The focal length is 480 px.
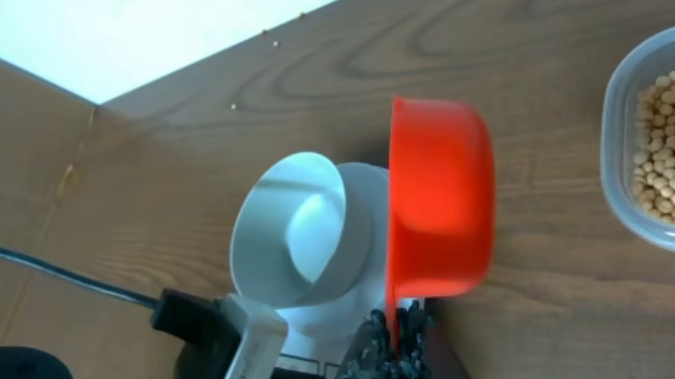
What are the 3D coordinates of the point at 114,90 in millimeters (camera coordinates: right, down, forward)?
(-417, -186, 942)

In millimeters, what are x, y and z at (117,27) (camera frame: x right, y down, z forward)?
(-321, -239, 734)

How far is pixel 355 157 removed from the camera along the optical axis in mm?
454

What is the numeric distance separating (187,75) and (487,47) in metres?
0.54

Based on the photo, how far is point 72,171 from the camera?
98.1 centimetres

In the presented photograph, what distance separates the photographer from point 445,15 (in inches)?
17.40

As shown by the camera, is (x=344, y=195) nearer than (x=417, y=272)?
No

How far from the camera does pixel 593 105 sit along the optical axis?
1.027 ft

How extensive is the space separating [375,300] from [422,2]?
0.30m

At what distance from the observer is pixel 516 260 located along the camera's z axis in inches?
12.28

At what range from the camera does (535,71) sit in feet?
1.16

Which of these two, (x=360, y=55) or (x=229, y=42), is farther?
(x=229, y=42)

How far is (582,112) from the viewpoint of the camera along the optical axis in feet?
1.04

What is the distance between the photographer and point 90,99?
3.323 ft

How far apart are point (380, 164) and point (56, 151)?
79.6 centimetres

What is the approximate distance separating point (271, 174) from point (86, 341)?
46.3 centimetres

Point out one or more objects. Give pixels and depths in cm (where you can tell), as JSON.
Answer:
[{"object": "red scoop", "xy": [438, 204], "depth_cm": 9.4}, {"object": "bowl", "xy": [305, 235], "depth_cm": 39.9}, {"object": "scale", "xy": [305, 356], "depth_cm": 37.9}, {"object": "clear container", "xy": [627, 204]}]

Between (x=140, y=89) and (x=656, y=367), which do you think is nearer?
(x=656, y=367)
